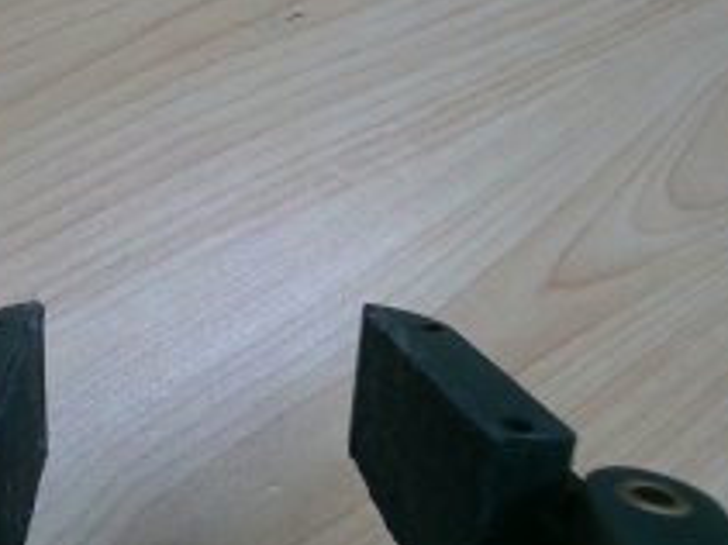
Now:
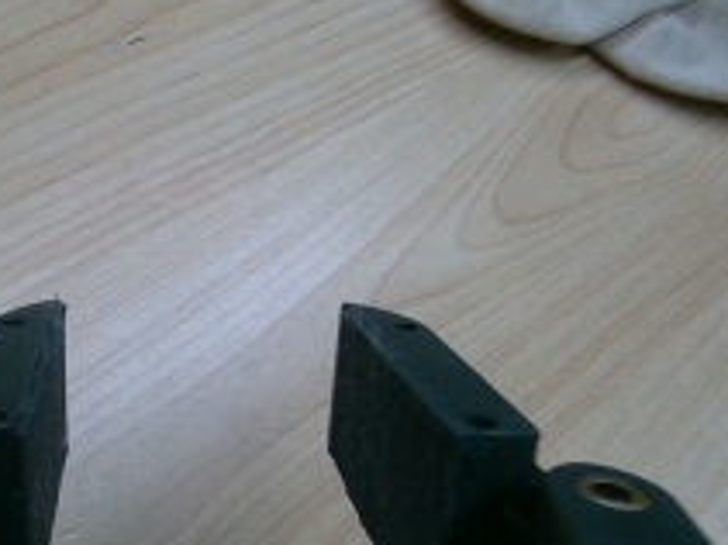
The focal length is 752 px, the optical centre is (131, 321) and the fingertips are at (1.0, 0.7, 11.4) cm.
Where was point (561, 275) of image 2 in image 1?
out of view
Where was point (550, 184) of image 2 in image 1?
[724, 172]
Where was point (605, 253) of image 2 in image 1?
out of view
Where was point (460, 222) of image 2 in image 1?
[635, 205]
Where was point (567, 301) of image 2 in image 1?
out of view
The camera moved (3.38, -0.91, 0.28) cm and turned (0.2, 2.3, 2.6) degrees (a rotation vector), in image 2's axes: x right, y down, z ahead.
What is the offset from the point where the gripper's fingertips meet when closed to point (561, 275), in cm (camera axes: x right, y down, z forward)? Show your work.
Same point in image 1: out of view, so can't triangulate
Depth ≈ 17.8 cm
Right of the camera = (x − centre x) × depth / focal length = (561 − 131) × 17.8 / 752 = 10.2 cm
Down from the camera = (y − centre y) × depth / focal length = (275 − 321) × 17.8 / 752 = -1.1 cm
From the fingertips = (right, down, depth) − fingertips = (10.2, -1.1, 17.8) − (1.0, 0.7, 11.4) = (9.2, -1.8, 6.4) cm
Would the fingertips close on that exact spot? no
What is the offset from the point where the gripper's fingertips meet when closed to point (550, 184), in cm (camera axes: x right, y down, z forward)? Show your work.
Same point in image 1: (724, 172)
Lens distortion: small
Corrected for the turn = (724, 172) rotated by (-0.2, -2.3, -2.6) degrees = (669, 154)
Shift in x = 669 − 550 = 119 px
Pixels from centre = 669 − 131 = 538 px
Depth = (focal length × move right − pixels from centre × move ahead) / shift = (752 × 3.38 − 538 × 0.28) / 119 = (2541.76 − 150.64) / 119 = 2391.12 / 119 = 20.1 cm
Right of the camera = (x − centre x) × depth / focal length = (550 − 131) × 20.1 / 752 = 11.2 cm
Down from the camera = (y − centre y) × depth / focal length = (184 − 321) × 20.1 / 752 = -3.7 cm
From the fingertips = (right, down, depth) − fingertips = (11.2, -3.7, 20.1) − (1.0, 0.7, 11.4) = (10.2, -4.4, 8.7) cm
Would the fingertips close on that exact spot? no
